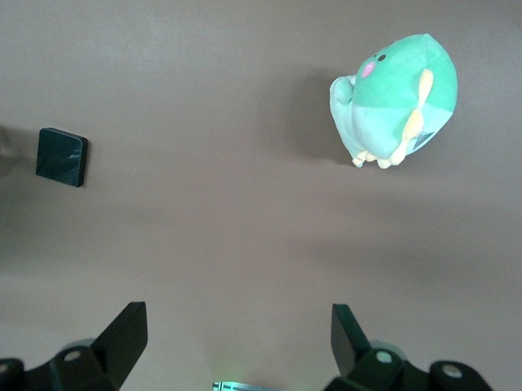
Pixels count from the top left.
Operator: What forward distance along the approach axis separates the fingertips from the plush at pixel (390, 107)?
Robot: 17.0 cm along the approach axis.
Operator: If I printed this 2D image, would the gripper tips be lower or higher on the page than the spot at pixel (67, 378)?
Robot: The gripper tips are higher in the 2D image.
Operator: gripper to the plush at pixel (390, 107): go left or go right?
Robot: Right.
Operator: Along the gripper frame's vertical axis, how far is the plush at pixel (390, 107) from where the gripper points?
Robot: Go 13.1 cm up.
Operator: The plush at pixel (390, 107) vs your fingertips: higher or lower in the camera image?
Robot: The plush at pixel (390, 107) is higher in the camera image.
